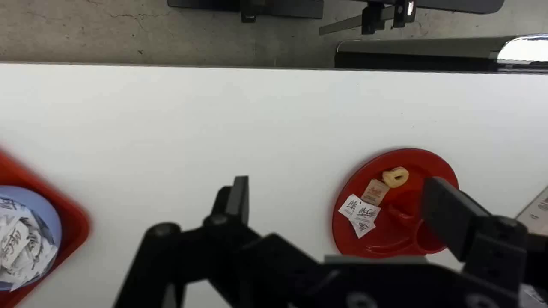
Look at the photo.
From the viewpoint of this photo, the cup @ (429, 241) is 58.6cm away.
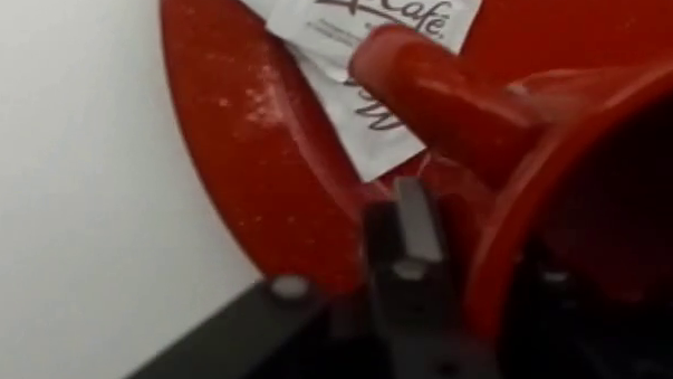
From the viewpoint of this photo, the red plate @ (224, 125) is 25.8cm away.
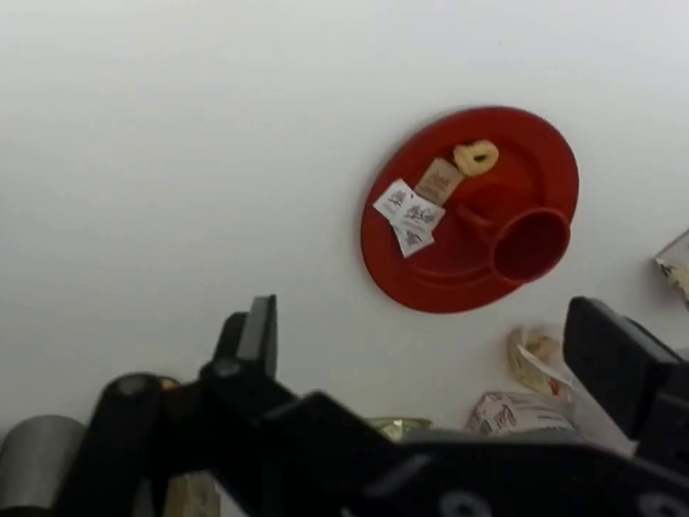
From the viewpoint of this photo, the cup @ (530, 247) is 61.4cm away.
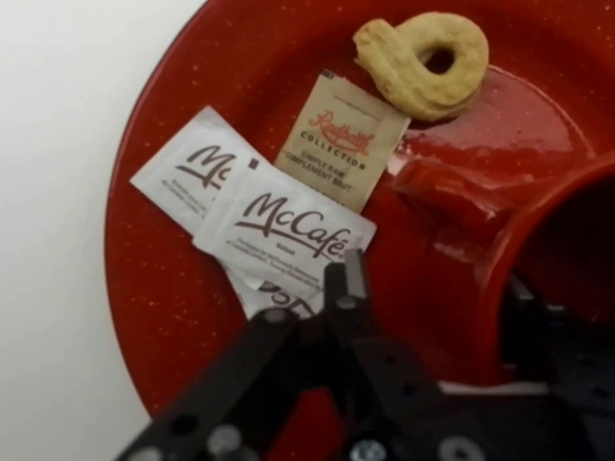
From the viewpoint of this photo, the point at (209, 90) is 18.5cm away.
